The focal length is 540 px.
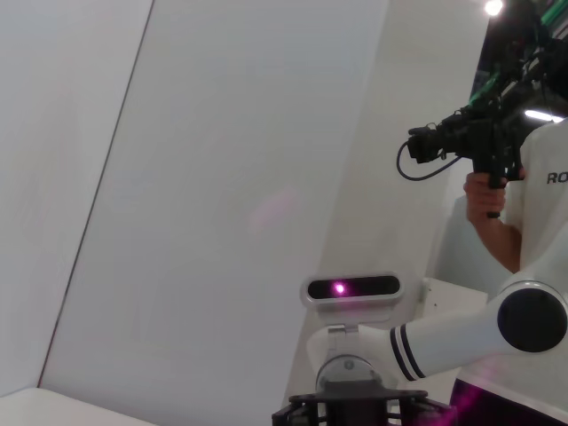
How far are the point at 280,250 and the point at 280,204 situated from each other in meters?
0.079

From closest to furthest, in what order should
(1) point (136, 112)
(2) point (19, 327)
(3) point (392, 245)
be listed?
(2) point (19, 327) < (1) point (136, 112) < (3) point (392, 245)

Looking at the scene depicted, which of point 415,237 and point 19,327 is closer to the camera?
point 19,327

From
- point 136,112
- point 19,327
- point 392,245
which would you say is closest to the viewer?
point 19,327

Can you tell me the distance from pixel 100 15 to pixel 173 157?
24.6 centimetres

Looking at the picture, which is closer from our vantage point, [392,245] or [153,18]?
[153,18]

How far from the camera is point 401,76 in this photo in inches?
79.61

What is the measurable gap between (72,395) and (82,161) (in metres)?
0.375

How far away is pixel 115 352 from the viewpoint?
34.98 inches

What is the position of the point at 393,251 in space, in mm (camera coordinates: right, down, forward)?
(418, 131, 1959)

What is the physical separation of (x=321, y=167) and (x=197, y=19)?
0.336m

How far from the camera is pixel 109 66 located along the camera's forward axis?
2.789 feet

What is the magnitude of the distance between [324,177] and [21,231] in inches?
18.81

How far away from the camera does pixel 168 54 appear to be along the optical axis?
3.075 feet

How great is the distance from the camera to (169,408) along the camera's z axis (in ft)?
2.900

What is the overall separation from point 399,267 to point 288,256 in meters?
1.126

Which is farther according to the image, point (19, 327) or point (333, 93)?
point (333, 93)

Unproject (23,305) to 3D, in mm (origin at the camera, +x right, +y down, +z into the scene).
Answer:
(-363, 129, 778)

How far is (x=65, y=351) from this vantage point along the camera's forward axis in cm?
88.4

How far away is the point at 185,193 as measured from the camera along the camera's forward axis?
0.919 metres

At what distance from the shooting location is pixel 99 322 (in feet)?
2.926

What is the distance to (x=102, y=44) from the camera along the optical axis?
0.812 m

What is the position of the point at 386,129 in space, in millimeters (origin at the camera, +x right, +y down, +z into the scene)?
(400, -320, 2001)
